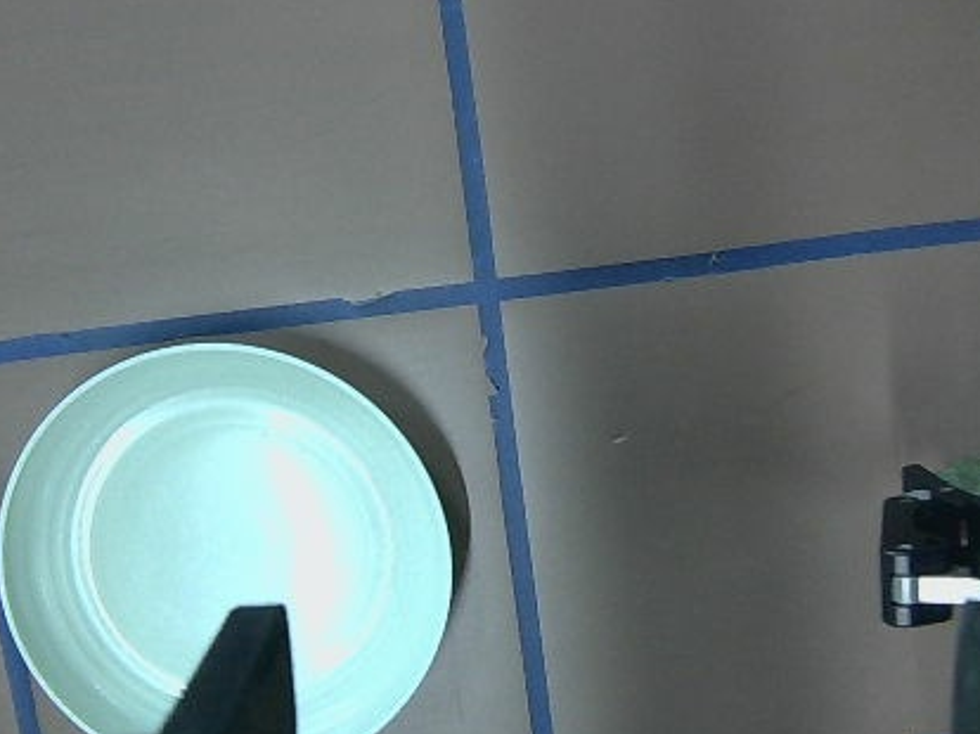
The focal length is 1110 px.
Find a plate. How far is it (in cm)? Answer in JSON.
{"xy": [209, 479], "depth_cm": 49.3}
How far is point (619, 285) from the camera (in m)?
0.484
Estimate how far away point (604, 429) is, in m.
0.493
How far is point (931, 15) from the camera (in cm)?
46.5
